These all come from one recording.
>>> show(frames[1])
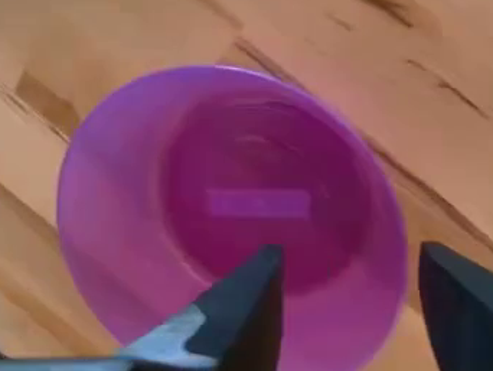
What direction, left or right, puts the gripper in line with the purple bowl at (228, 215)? From what I can see, left.
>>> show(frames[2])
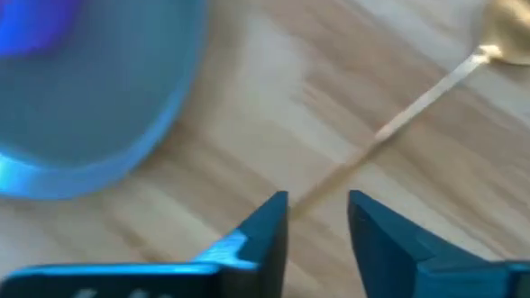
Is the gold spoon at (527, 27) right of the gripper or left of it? Right, that's it.
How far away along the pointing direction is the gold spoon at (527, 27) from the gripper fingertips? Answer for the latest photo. 0.062 metres forward.
